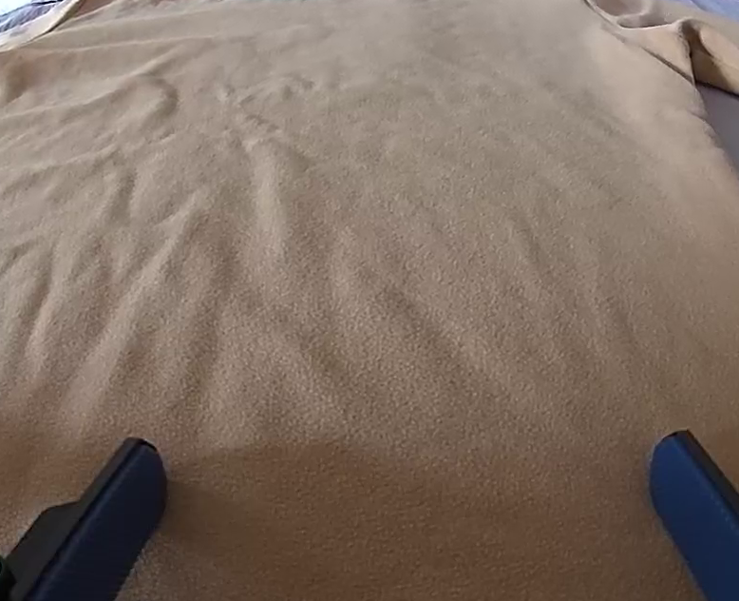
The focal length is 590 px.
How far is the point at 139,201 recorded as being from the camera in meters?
0.187

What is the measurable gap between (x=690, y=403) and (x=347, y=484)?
0.261 feet

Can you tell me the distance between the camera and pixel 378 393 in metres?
0.130

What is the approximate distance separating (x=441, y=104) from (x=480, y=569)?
177 millimetres

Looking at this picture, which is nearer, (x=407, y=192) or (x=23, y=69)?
(x=407, y=192)

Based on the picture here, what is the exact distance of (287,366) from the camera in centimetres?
13.6

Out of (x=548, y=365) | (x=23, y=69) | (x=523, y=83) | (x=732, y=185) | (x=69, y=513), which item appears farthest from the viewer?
(x=23, y=69)

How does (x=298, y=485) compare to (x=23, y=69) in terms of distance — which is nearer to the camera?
(x=298, y=485)

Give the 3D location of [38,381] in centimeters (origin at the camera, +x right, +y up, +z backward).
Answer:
(-8.7, -2.2, -13.5)

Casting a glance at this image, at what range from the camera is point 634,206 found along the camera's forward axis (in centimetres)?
17.1

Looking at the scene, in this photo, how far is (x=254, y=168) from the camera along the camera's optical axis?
0.642ft

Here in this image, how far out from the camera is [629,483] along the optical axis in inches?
4.25

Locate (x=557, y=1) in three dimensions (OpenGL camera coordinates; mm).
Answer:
(112, 182, -309)

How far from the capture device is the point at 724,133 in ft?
0.717

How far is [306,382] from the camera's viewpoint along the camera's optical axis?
13.2cm

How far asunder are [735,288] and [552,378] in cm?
6.5

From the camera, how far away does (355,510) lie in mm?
110

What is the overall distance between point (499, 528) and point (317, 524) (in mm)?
35

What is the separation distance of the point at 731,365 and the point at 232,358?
4.85 inches

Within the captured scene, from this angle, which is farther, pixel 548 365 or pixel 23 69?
pixel 23 69

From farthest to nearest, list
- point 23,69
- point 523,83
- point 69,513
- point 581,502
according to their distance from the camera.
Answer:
1. point 23,69
2. point 523,83
3. point 581,502
4. point 69,513

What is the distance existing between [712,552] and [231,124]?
212 millimetres

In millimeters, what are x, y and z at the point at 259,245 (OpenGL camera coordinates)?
(-32, 16, -167)
